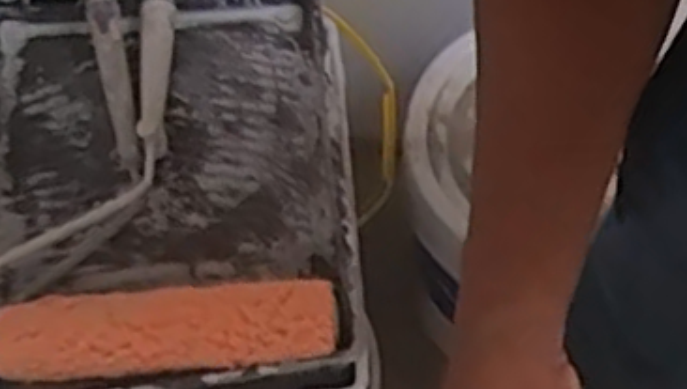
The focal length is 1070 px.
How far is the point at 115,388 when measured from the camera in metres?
0.729

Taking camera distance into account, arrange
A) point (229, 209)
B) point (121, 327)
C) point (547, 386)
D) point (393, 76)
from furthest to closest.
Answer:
point (393, 76)
point (229, 209)
point (121, 327)
point (547, 386)

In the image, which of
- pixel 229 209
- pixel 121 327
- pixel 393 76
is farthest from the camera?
pixel 393 76

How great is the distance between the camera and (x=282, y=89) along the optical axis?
0.884 m

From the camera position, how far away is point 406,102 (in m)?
0.991

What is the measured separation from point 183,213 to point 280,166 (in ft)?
0.273

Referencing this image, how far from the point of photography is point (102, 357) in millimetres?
720

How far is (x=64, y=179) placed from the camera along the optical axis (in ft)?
2.783

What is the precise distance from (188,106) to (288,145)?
86 mm

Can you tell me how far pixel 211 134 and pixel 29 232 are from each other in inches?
6.07

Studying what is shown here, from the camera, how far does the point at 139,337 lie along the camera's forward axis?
719mm

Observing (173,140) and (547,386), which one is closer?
(547,386)

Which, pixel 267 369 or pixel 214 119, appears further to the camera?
pixel 214 119

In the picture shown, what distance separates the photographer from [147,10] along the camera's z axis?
884 millimetres

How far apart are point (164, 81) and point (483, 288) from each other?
512 millimetres

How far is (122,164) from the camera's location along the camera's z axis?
834 mm

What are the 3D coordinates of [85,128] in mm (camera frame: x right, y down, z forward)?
(-205, -53, 866)

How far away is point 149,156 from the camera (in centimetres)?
82.0

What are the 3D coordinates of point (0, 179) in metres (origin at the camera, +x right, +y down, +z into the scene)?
(-0.260, -0.012, 0.835)

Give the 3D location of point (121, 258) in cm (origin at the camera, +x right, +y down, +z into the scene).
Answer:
(-16.5, 4.7, 81.5)

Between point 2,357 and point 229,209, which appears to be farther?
point 229,209

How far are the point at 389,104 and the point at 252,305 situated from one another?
33.0 cm

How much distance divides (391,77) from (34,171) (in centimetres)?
32.9
